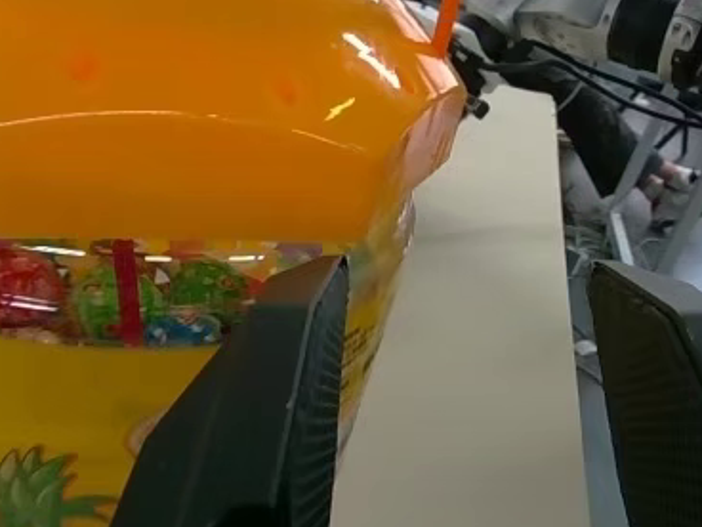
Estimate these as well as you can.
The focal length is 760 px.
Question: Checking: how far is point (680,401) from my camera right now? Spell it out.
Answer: seven centimetres

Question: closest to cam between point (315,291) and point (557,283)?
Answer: point (315,291)

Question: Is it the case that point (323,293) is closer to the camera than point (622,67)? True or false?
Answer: true

